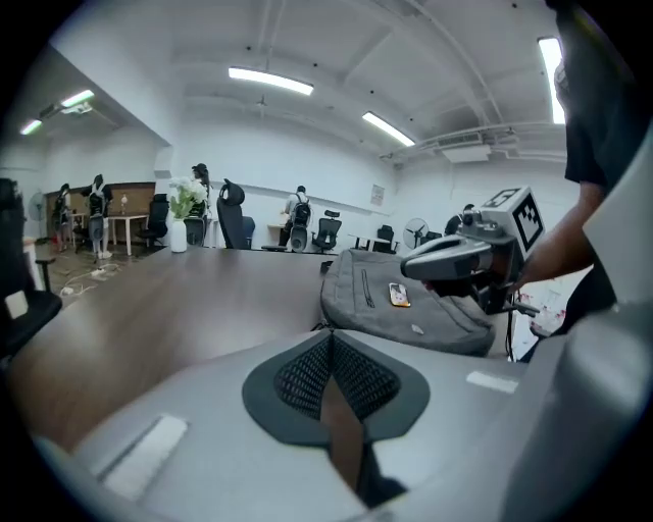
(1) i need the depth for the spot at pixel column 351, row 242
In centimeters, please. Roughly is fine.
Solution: About 426 centimeters.
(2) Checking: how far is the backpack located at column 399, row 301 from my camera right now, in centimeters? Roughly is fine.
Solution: Somewhere near 31 centimeters.
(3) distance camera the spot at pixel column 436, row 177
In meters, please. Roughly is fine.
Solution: The spot at pixel column 436, row 177 sits about 3.23 meters away.
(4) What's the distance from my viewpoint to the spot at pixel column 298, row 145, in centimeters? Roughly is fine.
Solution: Approximately 293 centimeters.
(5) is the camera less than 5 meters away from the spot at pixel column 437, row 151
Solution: yes
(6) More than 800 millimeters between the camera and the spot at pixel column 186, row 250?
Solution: no
